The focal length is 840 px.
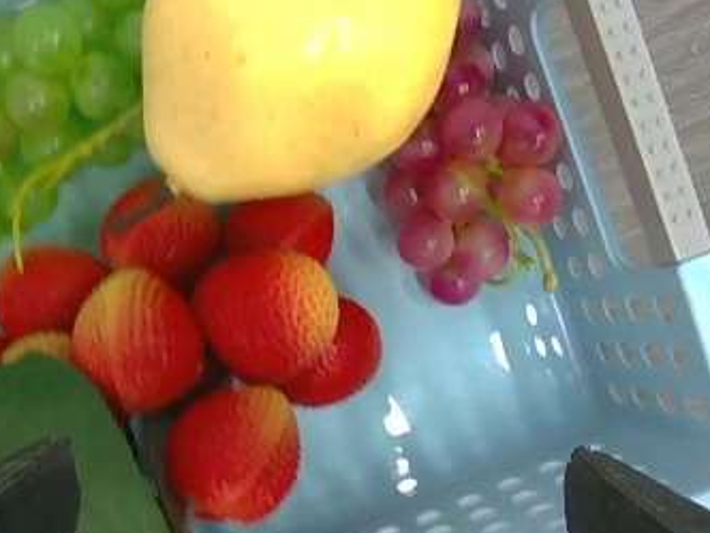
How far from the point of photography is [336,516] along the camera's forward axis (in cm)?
29.0

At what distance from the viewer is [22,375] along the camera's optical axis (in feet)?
0.71

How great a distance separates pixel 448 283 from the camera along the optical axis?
0.28 meters

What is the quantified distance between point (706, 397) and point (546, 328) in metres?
0.08

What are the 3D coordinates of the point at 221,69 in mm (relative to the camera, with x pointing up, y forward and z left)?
(45, 200, 31)

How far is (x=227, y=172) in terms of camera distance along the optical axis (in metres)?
0.21

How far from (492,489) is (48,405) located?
14.8cm

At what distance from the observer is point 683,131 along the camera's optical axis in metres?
0.31

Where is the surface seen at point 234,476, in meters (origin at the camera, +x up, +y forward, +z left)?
(-0.053, 0.208, 0.031)

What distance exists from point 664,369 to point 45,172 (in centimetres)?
19.0

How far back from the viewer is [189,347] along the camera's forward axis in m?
0.22

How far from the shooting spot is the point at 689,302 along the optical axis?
223 mm

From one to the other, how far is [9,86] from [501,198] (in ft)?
0.47

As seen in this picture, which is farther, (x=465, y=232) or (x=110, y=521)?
(x=465, y=232)

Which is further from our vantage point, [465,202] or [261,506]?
[465,202]

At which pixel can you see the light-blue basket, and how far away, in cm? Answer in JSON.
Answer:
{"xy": [653, 125], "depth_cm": 22.3}

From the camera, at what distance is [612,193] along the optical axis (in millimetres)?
271

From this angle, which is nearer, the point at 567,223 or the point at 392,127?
the point at 392,127
